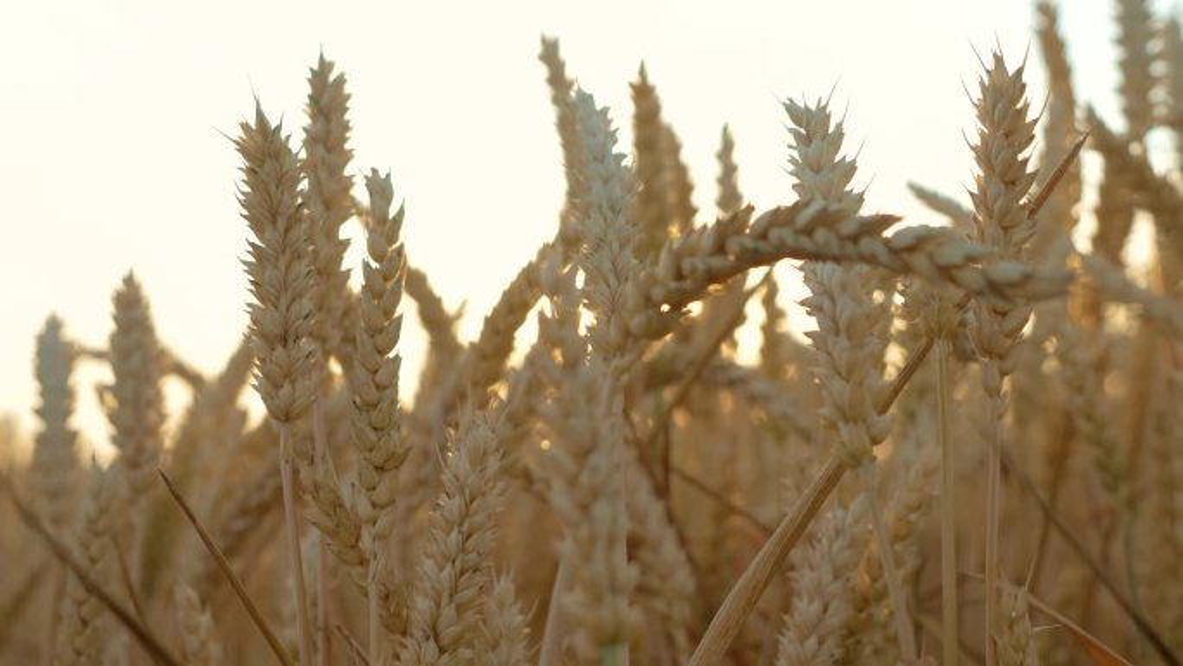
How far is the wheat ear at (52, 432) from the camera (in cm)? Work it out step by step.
Opposite edges: (56, 315), (55, 525)
True size: about 7.6 cm
Size in the image = sqrt((56 - 55)^2 + (525 - 315)^2) = 210 px
Focal length: about 2060 px
Depth = focal length * true size / size in the image = 2060 * 7.6 / 210 = 74.6 cm
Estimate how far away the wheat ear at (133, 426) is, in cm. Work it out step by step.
Opposite edges: (136, 278), (136, 580)
True size: about 10.4 cm
Size in the image = 580 - 278 = 302 px
Depth = focal length * true size / size in the image = 2060 * 10.4 / 302 = 70.9 cm
